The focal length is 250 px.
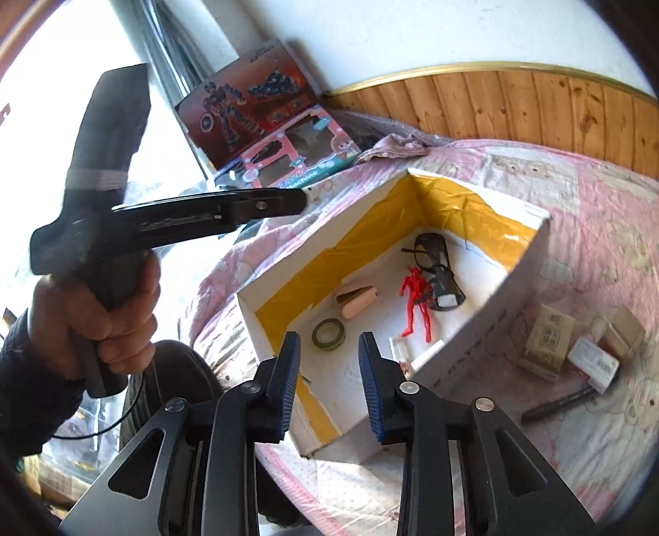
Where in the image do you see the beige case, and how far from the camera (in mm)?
(356, 302), 347 mm

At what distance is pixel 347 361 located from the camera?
0.995 feet

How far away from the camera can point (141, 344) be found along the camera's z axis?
0.135m

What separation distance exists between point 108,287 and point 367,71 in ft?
2.656

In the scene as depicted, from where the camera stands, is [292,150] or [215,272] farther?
[292,150]

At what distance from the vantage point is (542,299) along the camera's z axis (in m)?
0.232

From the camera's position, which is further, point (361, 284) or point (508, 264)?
point (361, 284)

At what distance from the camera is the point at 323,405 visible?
0.275 metres

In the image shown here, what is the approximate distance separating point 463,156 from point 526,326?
1.565 feet

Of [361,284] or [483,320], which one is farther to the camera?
[361,284]

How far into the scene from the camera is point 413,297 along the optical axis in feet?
1.026

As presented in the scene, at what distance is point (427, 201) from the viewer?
13.58 inches

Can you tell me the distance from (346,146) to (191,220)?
0.641 m

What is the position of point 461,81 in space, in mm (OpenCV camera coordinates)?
(334, -474, 429)

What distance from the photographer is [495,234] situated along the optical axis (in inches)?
10.70

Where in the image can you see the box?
(486, 326)

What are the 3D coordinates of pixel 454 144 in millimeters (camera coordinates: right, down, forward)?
(352, -350, 571)

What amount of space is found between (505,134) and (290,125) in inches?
25.86

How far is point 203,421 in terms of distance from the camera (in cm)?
6.3
